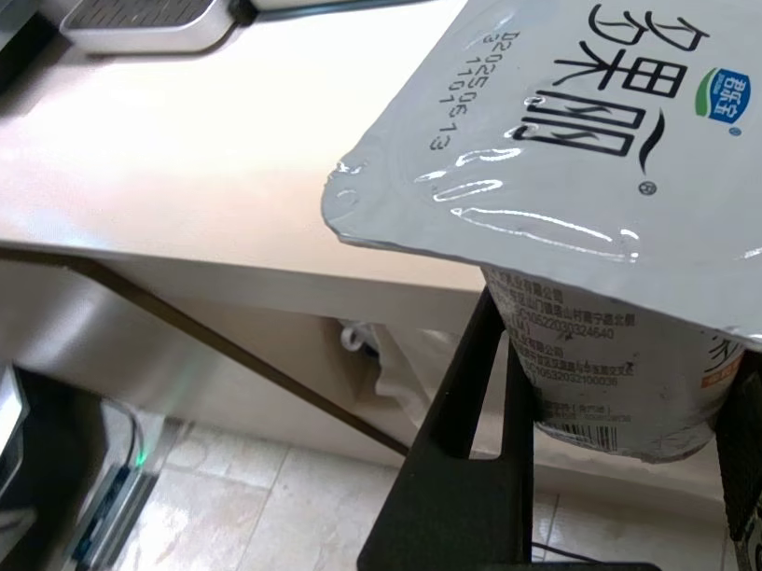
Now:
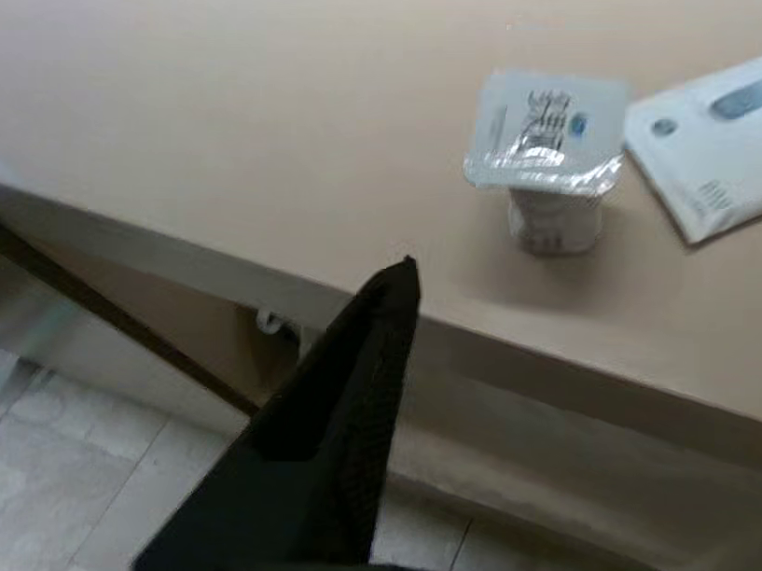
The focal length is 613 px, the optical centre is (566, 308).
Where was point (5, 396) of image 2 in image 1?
[160, 451]
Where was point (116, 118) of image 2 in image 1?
[218, 199]
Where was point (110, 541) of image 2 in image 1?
[261, 557]
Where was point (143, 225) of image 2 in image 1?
[250, 270]
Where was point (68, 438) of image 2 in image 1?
[214, 477]
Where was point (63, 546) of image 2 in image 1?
[226, 566]
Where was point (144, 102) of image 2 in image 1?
[235, 183]
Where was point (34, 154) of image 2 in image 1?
[171, 236]
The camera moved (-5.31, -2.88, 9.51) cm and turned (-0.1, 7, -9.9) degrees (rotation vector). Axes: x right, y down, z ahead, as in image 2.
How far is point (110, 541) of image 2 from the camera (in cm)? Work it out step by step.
In image 1: (261, 557)
Lens distortion: small
With the camera's turn undone = (261, 557) rotated by (0.1, -7, 9.9) degrees = (119, 508)
Parallax in y = 508 − 541 = -33 px
Pixels from centre = 508 − 308 = 200 px
Depth = (focal length × move down − pixels from centre × move ahead) ÷ parallax = (613 × (-2.88) − 200 × 9.51) ÷ (-33) = (-1765.44 − 1902) ÷ (-33) = -3667.44 ÷ (-33) = 111.1 cm
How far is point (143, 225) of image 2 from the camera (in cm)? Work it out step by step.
In image 1: (250, 270)
Lens distortion: small
With the camera's turn undone = (250, 270) rotated by (0.1, -7, 9.9) degrees = (161, 201)
Parallax in y = 201 − 225 = -24 px
Pixels from centre = 201 − 308 = -107 px
Depth = (focal length × move down − pixels from centre × move ahead) ÷ parallax = (613 × (-2.88) − (-107) × 9.51) ÷ (-24) = (-1765.44 − (-1017.57)) ÷ (-24) = -747.87 ÷ (-24) = 31.2 cm
